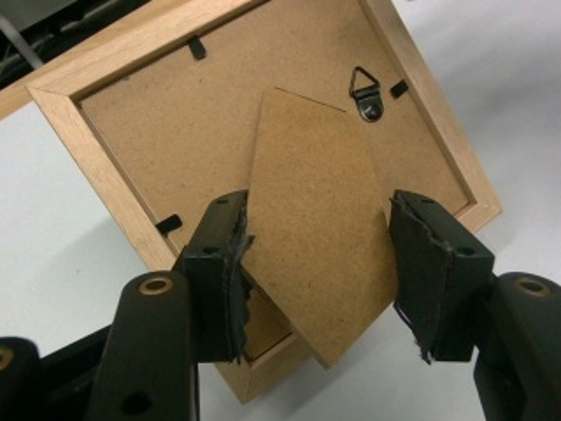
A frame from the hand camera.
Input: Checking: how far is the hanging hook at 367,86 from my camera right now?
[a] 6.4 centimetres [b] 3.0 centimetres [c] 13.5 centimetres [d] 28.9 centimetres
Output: [c]
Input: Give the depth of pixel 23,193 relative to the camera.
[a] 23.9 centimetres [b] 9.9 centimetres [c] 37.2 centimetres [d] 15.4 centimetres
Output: [a]
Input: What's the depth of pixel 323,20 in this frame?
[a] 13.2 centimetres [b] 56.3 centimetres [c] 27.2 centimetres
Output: [a]
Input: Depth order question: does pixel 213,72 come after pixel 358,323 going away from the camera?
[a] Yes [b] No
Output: [a]
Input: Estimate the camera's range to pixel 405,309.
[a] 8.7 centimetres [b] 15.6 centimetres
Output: [a]
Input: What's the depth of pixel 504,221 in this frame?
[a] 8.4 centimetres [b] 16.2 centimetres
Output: [b]
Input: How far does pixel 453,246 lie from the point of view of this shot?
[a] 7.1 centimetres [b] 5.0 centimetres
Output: [a]
